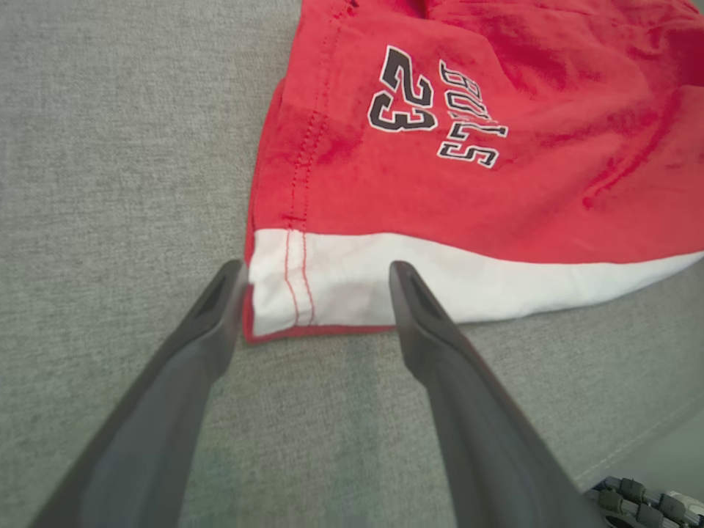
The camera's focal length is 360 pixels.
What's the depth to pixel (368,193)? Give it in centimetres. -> 13.8 cm
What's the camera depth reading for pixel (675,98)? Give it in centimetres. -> 21.2 cm
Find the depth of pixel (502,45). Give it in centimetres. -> 18.8 cm
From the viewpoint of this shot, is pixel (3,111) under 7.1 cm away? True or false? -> false
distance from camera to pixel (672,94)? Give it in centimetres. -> 21.3 cm
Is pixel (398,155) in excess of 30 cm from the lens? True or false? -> false
